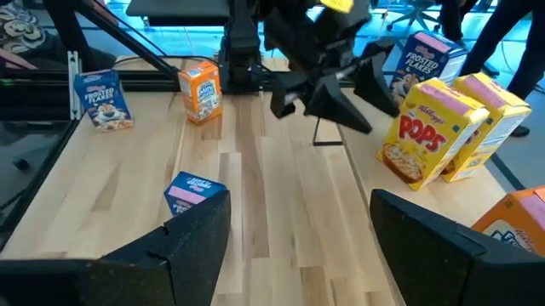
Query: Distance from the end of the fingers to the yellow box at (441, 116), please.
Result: 0.258 m.
